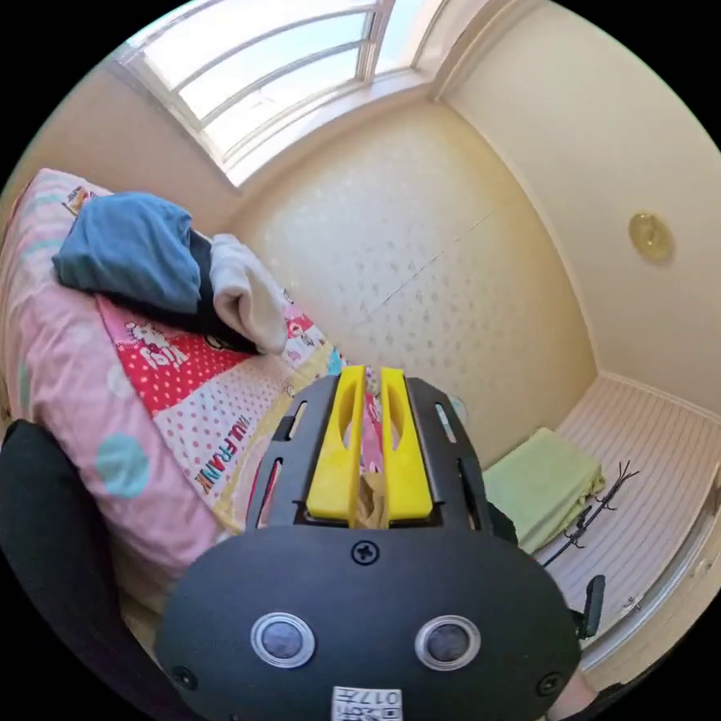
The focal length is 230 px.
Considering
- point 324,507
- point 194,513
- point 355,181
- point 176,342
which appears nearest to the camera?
point 324,507

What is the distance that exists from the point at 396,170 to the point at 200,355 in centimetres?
221.3

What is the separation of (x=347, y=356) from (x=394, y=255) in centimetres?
94.8

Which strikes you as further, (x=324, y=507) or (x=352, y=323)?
(x=352, y=323)

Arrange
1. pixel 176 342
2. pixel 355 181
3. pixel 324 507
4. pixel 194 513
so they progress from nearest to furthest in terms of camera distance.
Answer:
1. pixel 324 507
2. pixel 194 513
3. pixel 176 342
4. pixel 355 181

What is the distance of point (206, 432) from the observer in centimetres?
28.2

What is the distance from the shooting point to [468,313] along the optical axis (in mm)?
1953

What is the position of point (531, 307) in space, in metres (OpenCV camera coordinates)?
(1.768, -0.578, 1.967)

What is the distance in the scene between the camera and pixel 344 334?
1924mm

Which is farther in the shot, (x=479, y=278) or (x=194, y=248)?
(x=479, y=278)

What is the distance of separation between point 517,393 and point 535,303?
3.280ft

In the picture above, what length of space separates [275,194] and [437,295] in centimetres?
170.0

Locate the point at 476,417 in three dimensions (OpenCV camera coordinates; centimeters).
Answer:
(120.0, 58.4, 216.6)

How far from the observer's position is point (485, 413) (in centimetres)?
216.8

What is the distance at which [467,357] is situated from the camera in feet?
6.693

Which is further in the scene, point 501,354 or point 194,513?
point 501,354

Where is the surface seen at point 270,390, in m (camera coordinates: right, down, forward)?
(-0.224, 0.072, 0.552)

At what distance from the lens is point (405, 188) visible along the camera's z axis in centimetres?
171.1

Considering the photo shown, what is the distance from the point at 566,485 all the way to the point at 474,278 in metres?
2.219

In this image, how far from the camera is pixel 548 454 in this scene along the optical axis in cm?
187.6

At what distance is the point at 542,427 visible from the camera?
2.223 metres

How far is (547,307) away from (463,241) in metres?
1.222

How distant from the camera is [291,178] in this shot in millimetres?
1644
